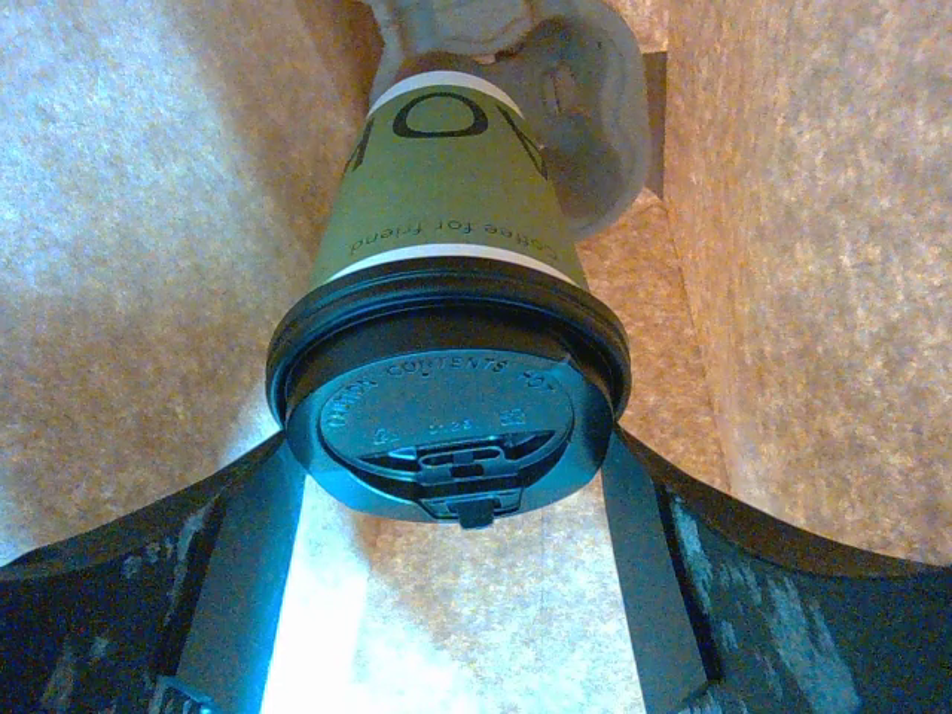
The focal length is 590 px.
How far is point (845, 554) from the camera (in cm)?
7.4
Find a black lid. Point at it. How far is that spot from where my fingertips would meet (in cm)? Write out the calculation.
Where the fingertips would meet: at (456, 437), depth: about 14.9 cm
Black lid: at (444, 387), depth: about 11.4 cm
Ahead = object depth - fingertip depth = 11.4 - 14.9 = -3.5 cm
Right of the fingertips: about -0.1 cm
Down from the fingertips: about -1.4 cm
Total distance = sqrt(ahead^2 + right^2 + down^2) = sqrt((-3.5)^2 + (-0.1)^2 + (-1.4)^2) = 3.8 cm
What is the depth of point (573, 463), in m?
0.132
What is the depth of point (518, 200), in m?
0.137
